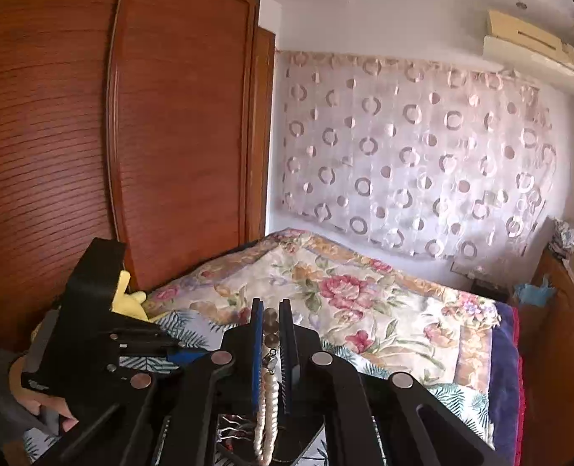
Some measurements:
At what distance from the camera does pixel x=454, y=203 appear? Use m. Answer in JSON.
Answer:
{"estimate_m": 1.59}
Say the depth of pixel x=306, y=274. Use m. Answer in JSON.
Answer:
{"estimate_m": 1.21}
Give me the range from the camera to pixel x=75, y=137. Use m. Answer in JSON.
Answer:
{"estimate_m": 0.60}
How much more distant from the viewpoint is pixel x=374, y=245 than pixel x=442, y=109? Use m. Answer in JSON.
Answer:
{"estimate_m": 0.60}
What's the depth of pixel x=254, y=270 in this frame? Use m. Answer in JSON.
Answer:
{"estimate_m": 1.14}
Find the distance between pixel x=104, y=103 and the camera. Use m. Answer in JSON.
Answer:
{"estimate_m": 0.64}
